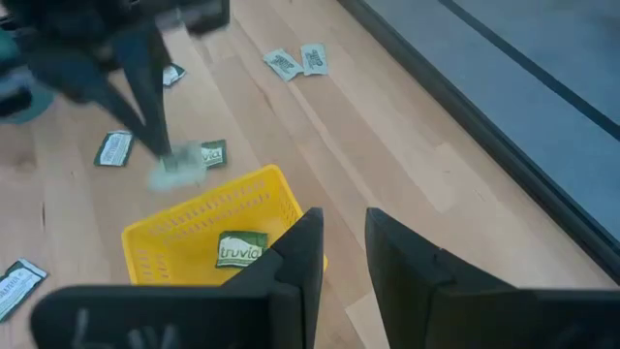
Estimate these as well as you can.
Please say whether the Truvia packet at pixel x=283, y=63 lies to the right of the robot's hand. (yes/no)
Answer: no
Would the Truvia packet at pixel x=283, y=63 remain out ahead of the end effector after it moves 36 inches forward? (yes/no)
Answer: no
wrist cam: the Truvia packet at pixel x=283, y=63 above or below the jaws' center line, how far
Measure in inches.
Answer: 1.8 inches up
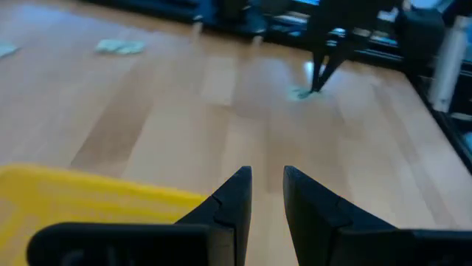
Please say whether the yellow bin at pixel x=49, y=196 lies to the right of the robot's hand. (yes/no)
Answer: no
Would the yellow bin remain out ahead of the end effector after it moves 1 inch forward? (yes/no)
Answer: yes
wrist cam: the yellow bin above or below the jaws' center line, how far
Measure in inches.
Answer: 1.7 inches down
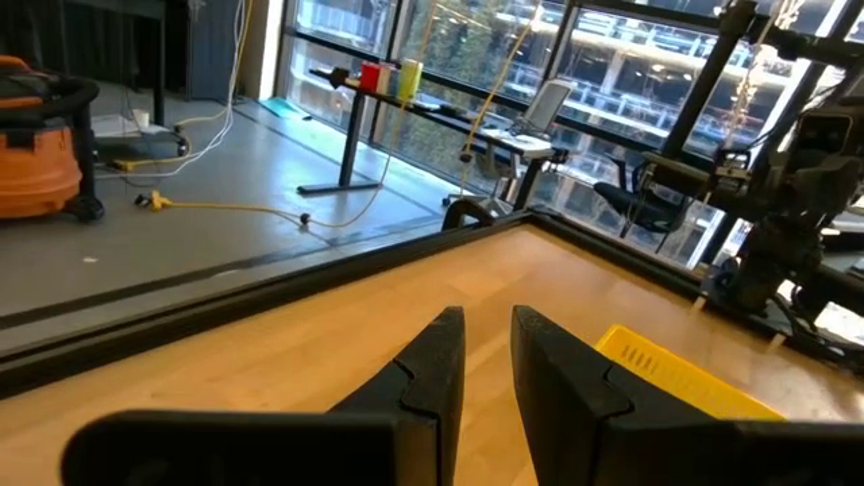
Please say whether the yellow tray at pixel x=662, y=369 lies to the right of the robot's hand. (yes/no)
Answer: yes
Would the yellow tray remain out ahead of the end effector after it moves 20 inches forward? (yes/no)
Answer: no
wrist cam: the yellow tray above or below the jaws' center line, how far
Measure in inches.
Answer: 7.0 inches down
